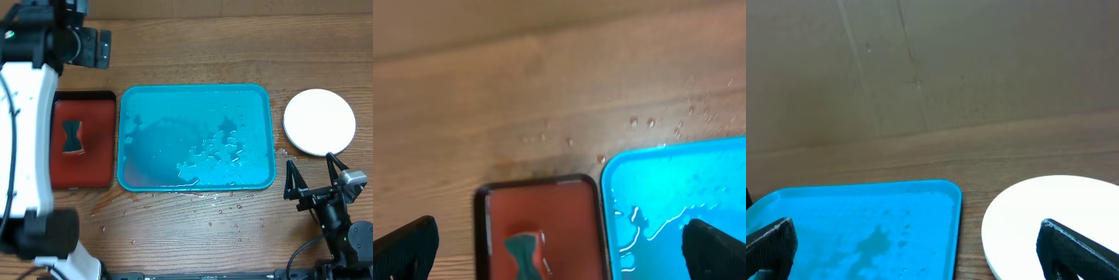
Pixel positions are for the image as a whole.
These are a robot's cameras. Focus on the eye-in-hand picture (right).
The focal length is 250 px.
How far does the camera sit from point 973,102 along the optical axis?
60.9cm

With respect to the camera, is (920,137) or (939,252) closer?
(939,252)

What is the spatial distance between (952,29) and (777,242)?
547 millimetres

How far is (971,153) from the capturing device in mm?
511

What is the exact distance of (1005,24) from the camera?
52.2cm

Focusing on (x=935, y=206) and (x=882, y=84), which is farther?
(x=882, y=84)

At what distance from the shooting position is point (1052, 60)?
0.54 meters

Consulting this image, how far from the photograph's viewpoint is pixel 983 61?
56.4 cm

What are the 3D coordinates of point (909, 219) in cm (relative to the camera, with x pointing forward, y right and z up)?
(37.0, -3.4, -11.7)

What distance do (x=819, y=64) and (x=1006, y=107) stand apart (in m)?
0.49

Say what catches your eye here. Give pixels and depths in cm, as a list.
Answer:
- white plate (1058, 210): 32.5 cm

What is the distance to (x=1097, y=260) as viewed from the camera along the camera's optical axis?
2.65 inches

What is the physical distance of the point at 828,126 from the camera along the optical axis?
0.72m

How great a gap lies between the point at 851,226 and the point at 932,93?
364mm

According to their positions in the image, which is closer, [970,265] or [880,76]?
[970,265]

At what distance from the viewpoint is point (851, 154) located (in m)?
0.63

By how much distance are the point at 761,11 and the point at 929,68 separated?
455 millimetres

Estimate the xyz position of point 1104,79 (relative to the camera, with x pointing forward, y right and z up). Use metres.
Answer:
(0.535, 0.348, 0.123)
